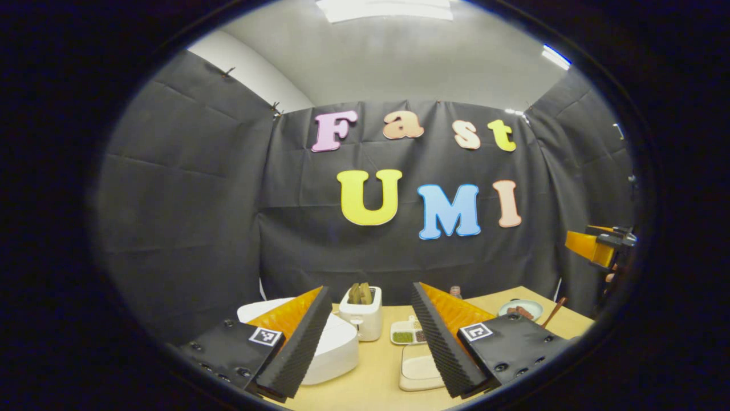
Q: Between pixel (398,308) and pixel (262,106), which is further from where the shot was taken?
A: Between pixel (262,106) and pixel (398,308), the more distant from the lens is pixel (262,106).
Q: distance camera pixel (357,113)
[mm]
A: The estimated depth of pixel (357,113) from the camera is 1085 millimeters.
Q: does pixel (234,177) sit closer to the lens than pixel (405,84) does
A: Yes.
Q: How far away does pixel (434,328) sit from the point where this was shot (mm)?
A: The distance from the camera to pixel (434,328) is 78 millimeters.
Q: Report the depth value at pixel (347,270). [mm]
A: By my estimate, pixel (347,270) is 926 millimeters from the camera.
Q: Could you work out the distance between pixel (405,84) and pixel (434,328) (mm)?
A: The direct distance between pixel (405,84) and pixel (434,328) works out to 3061 millimeters.
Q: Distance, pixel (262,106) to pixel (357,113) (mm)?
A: Pixel (357,113) lies at a distance from pixel (262,106) of about 762 millimeters.
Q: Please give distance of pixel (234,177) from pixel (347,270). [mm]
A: Taking depth into account, pixel (234,177) and pixel (347,270) are 901 millimeters apart.
